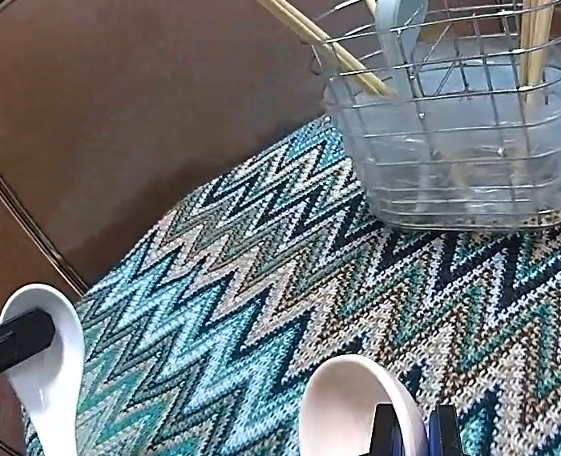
est. distance the spot at (421, 107) to the spot at (340, 378) (cm) ... 16
the spot at (340, 378) z distance from camera (cm) ... 12
the spot at (18, 183) z-depth (cm) ... 44
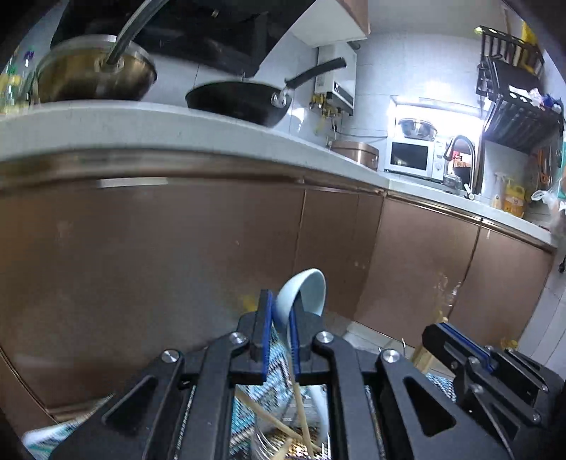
est. distance the spot at (408, 72) to the spot at (392, 364) (cm) ... 182
the spot at (140, 358) z distance from camera (cm) ... 23
the spot at (379, 213) z-depth (cm) ... 84
